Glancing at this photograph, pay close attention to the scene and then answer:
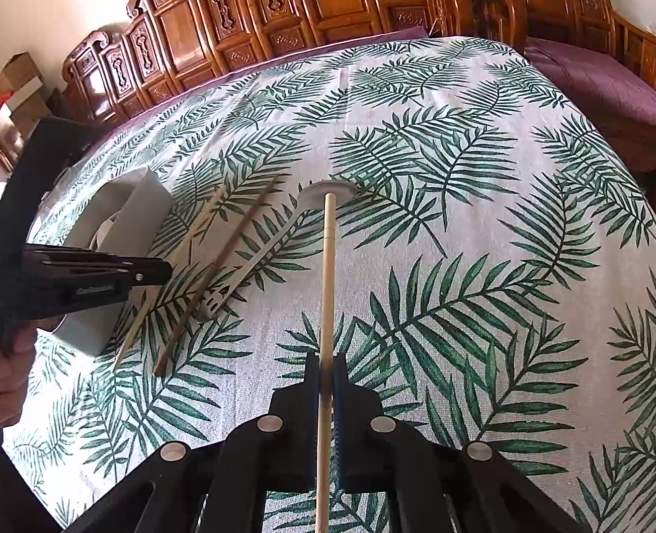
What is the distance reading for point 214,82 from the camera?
1.06 meters

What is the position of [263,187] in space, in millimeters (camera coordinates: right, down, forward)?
(-60, -75, 283)

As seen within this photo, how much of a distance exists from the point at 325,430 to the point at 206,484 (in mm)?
58

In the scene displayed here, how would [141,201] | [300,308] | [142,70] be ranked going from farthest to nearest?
[142,70] → [141,201] → [300,308]

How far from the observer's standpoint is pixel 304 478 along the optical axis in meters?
0.06

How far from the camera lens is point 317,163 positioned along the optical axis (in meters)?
0.28

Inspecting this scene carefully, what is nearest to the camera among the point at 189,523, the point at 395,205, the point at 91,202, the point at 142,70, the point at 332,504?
the point at 189,523

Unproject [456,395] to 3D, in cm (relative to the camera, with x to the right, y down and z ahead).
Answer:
(6.6, 6.5, 13.9)

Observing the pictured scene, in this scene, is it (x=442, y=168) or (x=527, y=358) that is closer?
(x=527, y=358)

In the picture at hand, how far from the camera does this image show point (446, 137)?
0.26 m

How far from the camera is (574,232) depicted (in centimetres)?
16.9

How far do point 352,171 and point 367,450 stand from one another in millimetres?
231

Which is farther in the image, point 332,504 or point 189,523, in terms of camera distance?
point 332,504

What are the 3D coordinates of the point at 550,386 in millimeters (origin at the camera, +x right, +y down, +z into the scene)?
(118, 61, 124)

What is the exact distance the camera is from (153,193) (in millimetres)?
286

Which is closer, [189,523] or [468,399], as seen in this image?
[189,523]

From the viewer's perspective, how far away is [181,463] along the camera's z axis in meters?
0.06

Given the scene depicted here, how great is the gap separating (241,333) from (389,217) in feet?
0.43

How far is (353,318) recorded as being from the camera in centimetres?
18.1

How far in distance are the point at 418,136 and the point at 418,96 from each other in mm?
100

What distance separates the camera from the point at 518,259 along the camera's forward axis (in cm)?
17.1

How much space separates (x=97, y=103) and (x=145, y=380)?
1.94m

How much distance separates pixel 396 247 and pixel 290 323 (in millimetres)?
85
